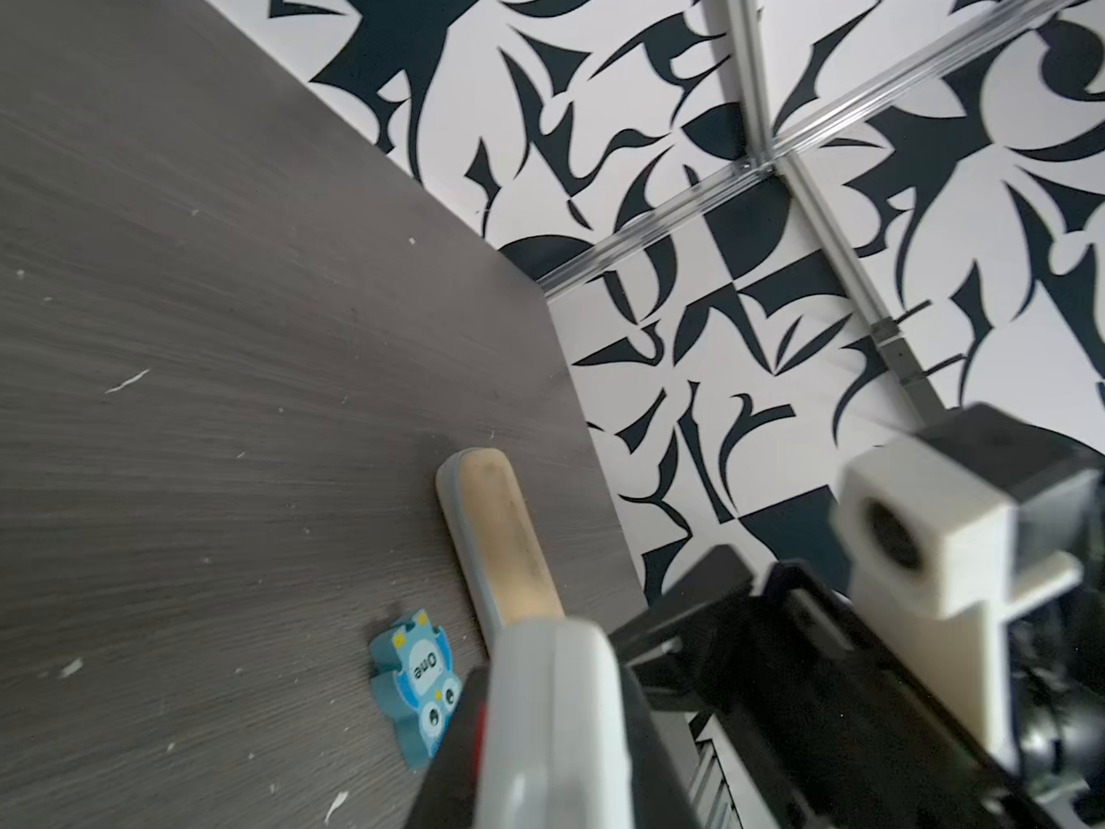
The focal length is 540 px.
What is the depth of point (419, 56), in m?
0.565
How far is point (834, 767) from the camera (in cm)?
17.4
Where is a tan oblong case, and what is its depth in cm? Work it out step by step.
Pixel: (504, 539)
Opposite edges: (459, 559), (535, 532)
Size in pixels = sqrt((535 - 459)^2 + (559 - 532)^2) = 81 px
Real size ≈ 6.6 cm
Distance from the camera = focal length * real size / size in pixels = 540 * 6.6 / 81 = 44.0 cm
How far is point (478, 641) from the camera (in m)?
0.407
